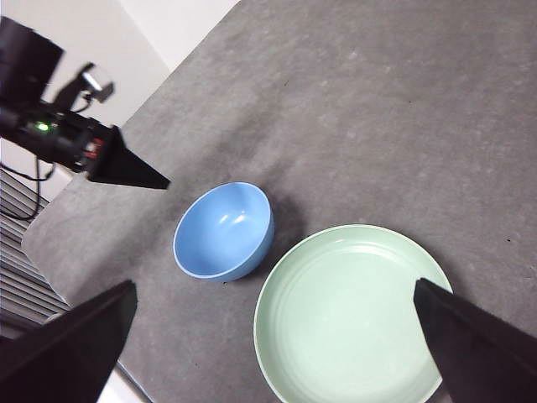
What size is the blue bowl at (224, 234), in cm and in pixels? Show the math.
Physical size ≈ 13.1 cm
Opposite edges: (186, 273), (264, 195)
Apparent size = √((264 − 186)² + (273 − 195)²) = 110 px
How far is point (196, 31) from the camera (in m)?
1.165
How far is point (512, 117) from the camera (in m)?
0.450
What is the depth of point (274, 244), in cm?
48.4
